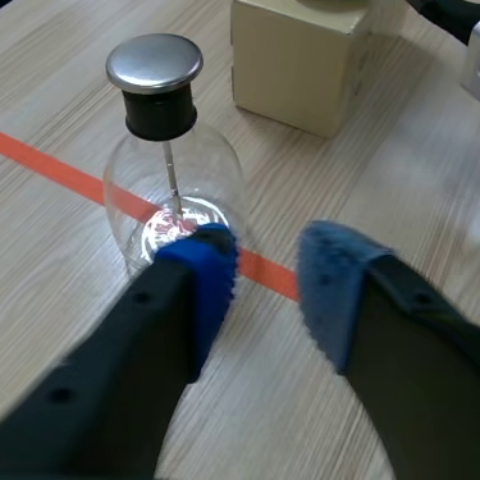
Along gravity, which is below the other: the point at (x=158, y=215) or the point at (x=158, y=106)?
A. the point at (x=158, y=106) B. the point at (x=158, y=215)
B.
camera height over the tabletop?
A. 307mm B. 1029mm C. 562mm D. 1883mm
A.
